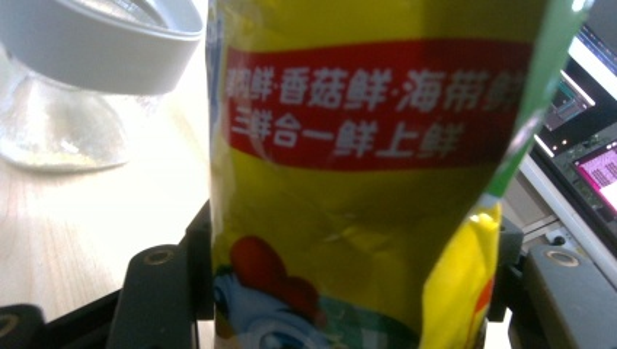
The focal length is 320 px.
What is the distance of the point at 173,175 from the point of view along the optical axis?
21.8cm

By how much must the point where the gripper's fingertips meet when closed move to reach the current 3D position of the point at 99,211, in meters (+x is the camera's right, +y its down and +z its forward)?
(-0.123, 0.014, 0.060)

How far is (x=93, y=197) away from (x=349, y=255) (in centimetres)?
17.5

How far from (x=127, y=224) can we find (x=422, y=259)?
0.176 m

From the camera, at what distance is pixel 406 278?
53 millimetres

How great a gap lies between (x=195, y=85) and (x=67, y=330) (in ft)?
0.843

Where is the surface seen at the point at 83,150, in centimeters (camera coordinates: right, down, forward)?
(-12.5, -1.3, 17.5)

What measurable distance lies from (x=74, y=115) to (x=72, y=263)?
75mm

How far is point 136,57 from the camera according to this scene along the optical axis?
133mm

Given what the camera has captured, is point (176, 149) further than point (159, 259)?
Yes

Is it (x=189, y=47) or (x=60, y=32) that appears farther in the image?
(x=189, y=47)

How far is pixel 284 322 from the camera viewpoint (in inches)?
2.33

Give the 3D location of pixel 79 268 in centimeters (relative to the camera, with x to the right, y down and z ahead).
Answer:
(-11.1, 4.6, 15.2)

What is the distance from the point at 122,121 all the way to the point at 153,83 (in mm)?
45

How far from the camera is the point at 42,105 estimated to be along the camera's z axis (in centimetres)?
15.5

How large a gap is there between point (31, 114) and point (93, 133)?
0.027 meters

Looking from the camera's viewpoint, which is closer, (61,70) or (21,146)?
(61,70)

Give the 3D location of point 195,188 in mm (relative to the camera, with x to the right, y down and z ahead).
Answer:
(-79, 10, 224)

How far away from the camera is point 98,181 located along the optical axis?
18.1 cm

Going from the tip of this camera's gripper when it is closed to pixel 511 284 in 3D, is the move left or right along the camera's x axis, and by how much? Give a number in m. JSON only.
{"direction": "right", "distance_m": 0.038}

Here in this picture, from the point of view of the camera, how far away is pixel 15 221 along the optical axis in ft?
0.479

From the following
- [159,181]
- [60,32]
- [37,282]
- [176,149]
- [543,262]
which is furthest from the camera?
[176,149]

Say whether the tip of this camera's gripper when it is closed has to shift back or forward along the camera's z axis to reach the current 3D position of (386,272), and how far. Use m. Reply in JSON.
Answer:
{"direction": "back", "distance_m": 0.060}

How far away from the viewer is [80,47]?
0.121 m

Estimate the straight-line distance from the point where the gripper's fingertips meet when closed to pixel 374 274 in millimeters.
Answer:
61

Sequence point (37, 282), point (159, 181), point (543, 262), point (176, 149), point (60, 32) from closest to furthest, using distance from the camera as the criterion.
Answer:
point (543, 262)
point (60, 32)
point (37, 282)
point (159, 181)
point (176, 149)

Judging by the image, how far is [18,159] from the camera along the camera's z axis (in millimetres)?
160
